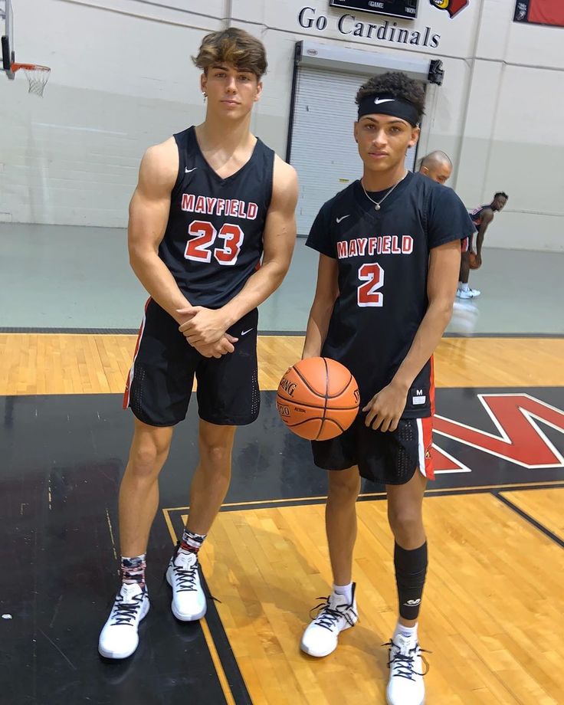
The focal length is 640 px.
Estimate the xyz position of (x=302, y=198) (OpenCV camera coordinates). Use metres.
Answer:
(0.41, -3.08, 12.70)

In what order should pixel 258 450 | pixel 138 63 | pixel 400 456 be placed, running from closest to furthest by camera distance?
pixel 400 456 → pixel 258 450 → pixel 138 63

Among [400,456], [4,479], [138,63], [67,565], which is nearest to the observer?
[400,456]

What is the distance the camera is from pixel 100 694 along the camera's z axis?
1.77 m

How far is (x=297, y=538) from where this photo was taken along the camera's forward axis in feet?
8.75

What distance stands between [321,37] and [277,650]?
11.9m

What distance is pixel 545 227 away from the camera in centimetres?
1411

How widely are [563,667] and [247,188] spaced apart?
180 cm

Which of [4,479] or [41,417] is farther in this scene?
[41,417]

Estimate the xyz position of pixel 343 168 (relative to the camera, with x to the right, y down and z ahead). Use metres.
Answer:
(1.24, -3.70, 12.80)

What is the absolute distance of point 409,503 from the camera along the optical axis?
72.4 inches

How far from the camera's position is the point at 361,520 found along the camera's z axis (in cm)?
284

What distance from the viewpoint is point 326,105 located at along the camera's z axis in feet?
40.0

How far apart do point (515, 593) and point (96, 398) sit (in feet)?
8.66

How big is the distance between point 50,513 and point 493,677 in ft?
5.89

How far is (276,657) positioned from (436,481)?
1.55m

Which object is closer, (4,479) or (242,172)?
(242,172)

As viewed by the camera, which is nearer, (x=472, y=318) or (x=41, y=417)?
(x=41, y=417)

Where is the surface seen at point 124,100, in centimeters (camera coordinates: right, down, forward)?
(-266, -425, 1073)

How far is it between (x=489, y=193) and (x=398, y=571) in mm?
12964

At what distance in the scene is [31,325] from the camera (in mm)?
5387

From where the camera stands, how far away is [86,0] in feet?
32.8

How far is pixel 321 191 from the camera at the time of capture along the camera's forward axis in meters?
12.8
